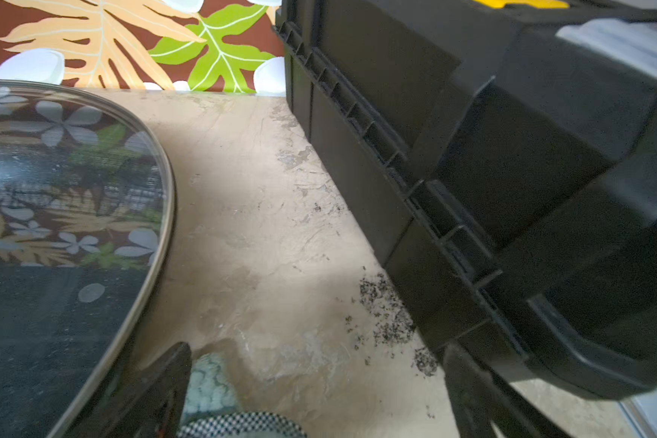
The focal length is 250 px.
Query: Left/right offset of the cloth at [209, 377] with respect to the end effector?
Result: 2.6 in to the left.
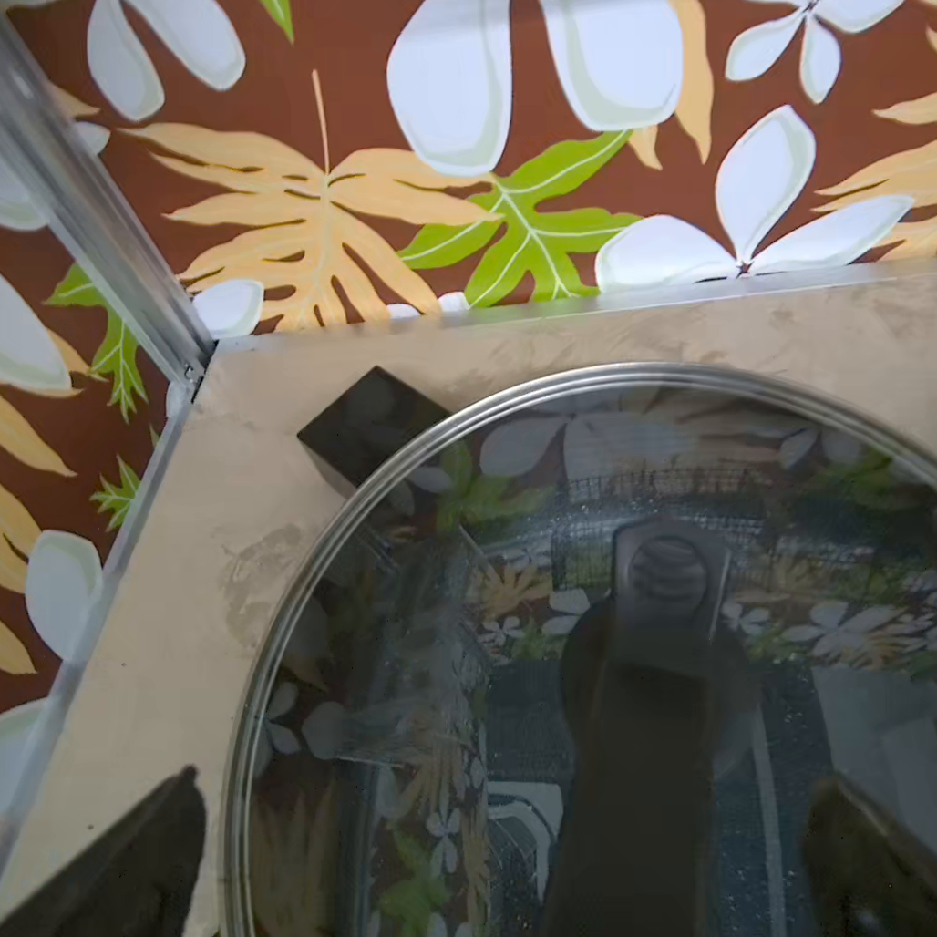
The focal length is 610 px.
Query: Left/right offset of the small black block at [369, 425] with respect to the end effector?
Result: 3.4 in to the left.
